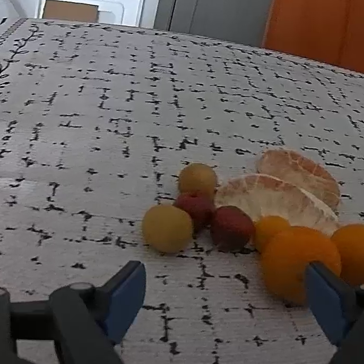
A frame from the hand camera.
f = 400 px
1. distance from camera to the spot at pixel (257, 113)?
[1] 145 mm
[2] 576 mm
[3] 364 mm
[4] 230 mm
3
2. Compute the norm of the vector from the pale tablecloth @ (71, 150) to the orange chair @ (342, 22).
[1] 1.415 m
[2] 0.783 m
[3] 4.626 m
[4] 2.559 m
2
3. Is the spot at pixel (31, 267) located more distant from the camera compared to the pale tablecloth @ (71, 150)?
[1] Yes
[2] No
2
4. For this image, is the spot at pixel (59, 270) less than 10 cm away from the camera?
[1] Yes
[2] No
2
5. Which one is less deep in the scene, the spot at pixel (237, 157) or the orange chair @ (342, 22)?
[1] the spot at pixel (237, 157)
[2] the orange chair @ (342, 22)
1
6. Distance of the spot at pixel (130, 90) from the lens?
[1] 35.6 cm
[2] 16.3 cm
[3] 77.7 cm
1
